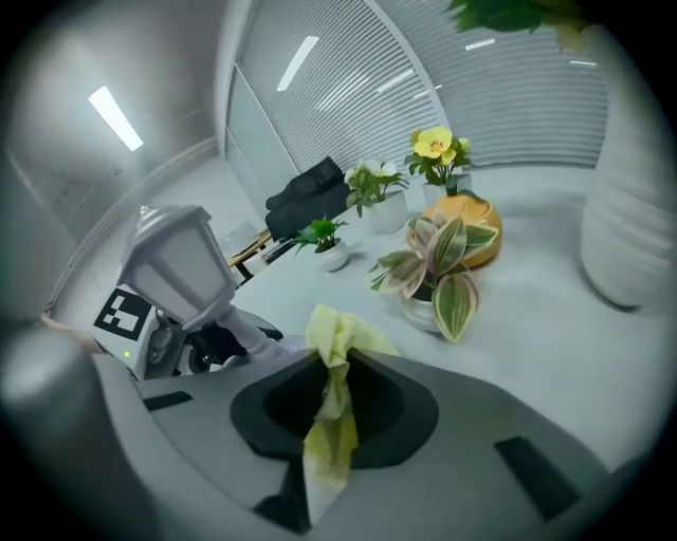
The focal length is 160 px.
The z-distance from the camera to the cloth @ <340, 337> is 101 mm.
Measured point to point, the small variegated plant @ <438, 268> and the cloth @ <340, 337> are 78 mm apart.
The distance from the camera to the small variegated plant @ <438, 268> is 93 mm.
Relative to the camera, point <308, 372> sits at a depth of 81 mm.
